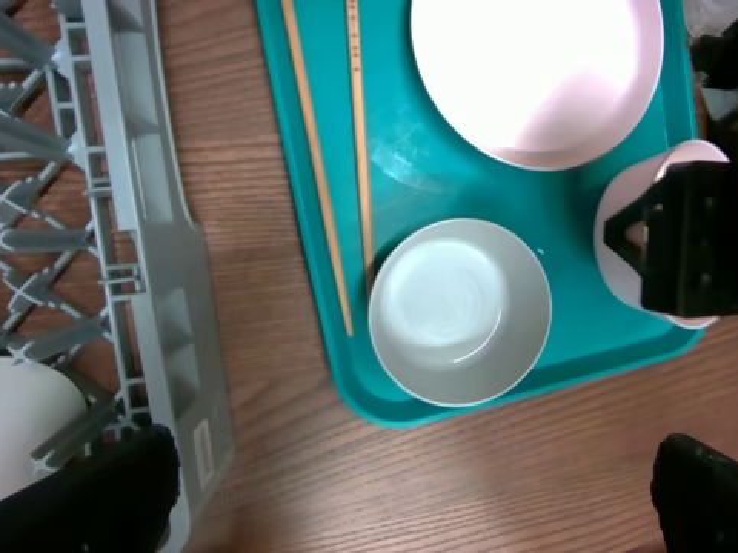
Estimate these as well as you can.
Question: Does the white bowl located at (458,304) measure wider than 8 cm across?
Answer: yes

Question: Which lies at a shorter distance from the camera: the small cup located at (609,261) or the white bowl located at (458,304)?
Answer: For the small cup located at (609,261) versus the white bowl located at (458,304), closer to the camera is the small cup.

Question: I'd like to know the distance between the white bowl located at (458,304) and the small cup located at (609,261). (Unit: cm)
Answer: The actual distance between the white bowl located at (458,304) and the small cup located at (609,261) is close to 10.7 cm.

